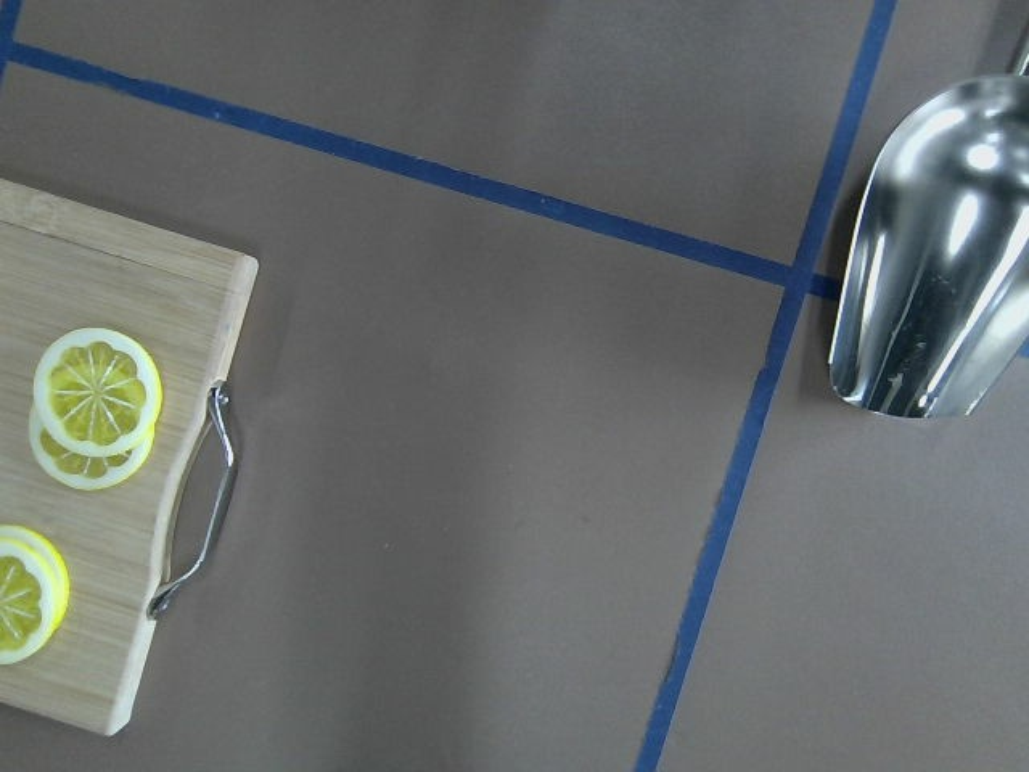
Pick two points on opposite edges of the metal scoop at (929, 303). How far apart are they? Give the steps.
Actual size ≈ 14.1 cm
Edges: (929, 100), (929, 415)
Size in the image = 415 - 100 = 315 px
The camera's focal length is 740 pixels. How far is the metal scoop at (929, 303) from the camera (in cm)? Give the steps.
Depth = focal length * actual size / size in the image = 740 * 14.1 / 315 = 33.1 cm
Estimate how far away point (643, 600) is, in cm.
36.3
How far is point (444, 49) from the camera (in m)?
0.356
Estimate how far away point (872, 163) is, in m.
0.351
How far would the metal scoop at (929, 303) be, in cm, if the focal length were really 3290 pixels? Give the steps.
Depth = focal length * actual size / size in the image = 3290 * 14.1 / 315 = 147.3 cm
